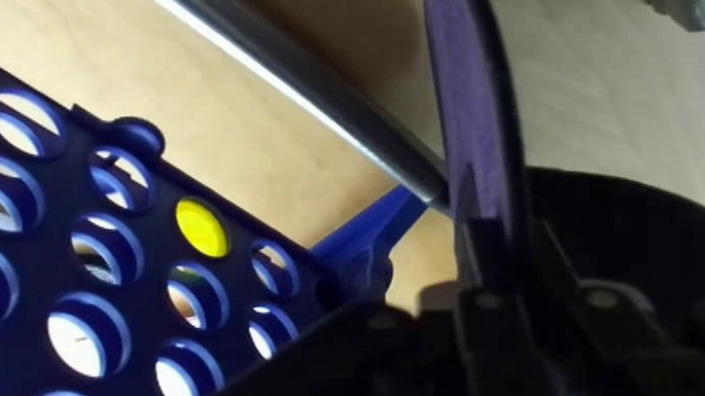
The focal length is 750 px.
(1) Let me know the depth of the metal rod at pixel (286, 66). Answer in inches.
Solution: approximately 11.1 in
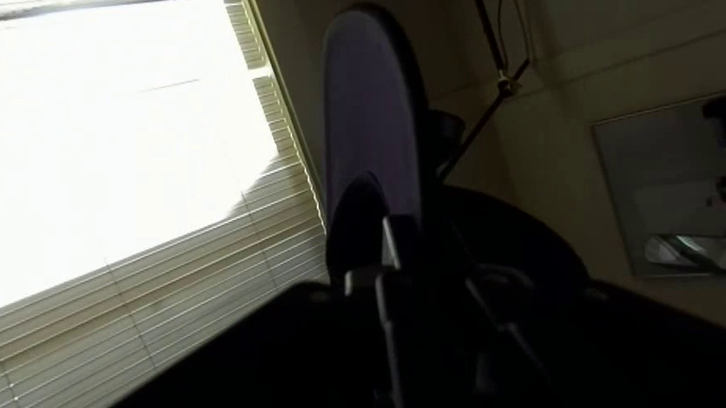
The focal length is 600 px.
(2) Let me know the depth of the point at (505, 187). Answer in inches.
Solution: approximately 67.4 in
